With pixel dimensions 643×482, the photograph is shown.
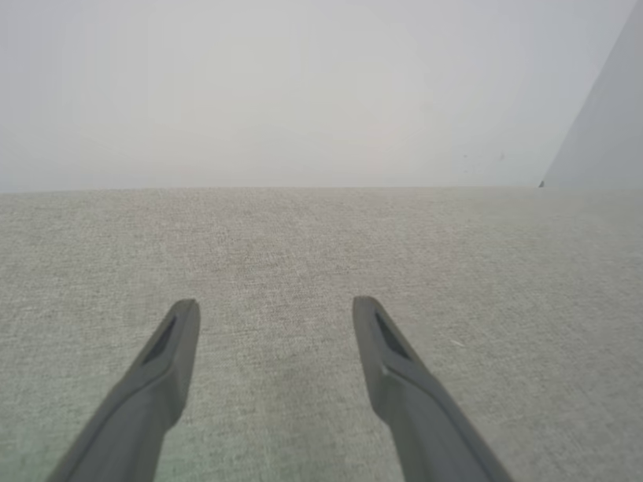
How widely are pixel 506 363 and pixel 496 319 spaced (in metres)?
0.025

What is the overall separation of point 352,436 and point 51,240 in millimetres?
194

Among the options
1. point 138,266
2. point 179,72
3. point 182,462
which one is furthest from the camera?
point 179,72

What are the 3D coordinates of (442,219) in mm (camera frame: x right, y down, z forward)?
(76, -13, 255)

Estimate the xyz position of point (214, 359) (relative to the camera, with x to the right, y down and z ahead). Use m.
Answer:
(-0.044, 0.048, 0.153)

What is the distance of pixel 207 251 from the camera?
0.209m

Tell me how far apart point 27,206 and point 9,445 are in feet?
0.575

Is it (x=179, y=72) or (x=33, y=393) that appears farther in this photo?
(x=179, y=72)

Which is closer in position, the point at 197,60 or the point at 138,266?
the point at 138,266

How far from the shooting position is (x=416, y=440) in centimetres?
6.5

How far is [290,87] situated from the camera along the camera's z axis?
421 mm

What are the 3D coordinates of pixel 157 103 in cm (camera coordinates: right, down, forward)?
(-17.0, -14.3, 38.4)

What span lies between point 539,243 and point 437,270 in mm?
77

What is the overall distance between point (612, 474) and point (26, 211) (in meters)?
0.322

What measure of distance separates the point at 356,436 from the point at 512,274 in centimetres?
13.0

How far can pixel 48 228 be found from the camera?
0.216 m

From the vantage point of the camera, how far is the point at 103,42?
32.9 centimetres

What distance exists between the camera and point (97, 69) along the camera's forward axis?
0.342 m

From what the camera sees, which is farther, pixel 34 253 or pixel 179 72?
pixel 179 72

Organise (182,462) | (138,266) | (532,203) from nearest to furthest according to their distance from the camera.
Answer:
(182,462) → (138,266) → (532,203)

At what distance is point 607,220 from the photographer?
0.909ft

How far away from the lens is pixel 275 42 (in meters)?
0.384

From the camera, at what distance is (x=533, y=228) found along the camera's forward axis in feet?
0.845
